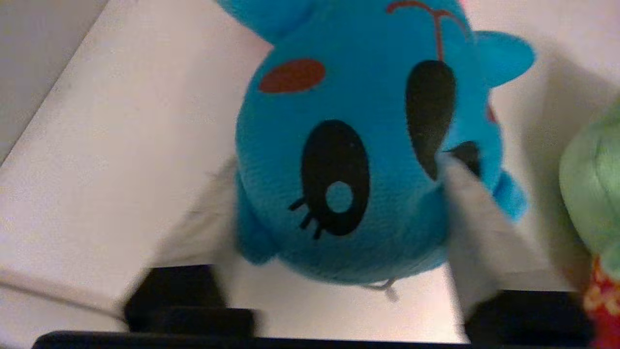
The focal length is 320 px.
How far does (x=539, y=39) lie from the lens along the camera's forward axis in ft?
0.734

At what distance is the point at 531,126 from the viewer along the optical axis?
0.203 meters

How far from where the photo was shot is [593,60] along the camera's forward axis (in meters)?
0.224

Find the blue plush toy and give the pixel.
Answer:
[358, 146]

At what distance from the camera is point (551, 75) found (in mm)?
218

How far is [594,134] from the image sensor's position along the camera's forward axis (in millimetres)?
176
